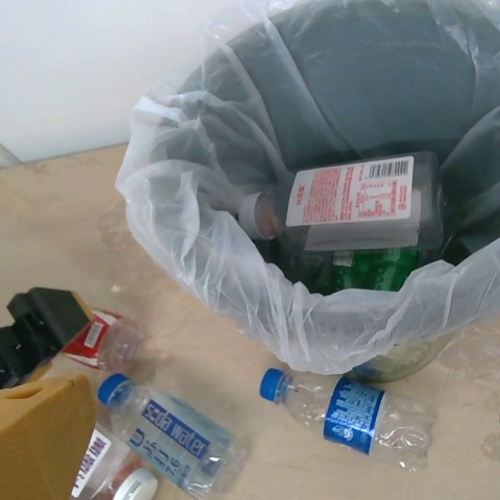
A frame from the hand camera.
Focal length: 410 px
(1) Quick check: is the barcode-labelled bottle located at (351, 198) more than 0.09 m away from the fingertips on the gripper, as the crow flies? (Y/N)
Solution: Y
(2) Along the horizontal axis, does the gripper sit right of the green bottle located at (365, 263)? (Y/N)
Solution: N
(3) moving the gripper 0.3 m forward: do the fingertips end up past the green bottle located at (365, 263)? (Y/N)
Solution: Y
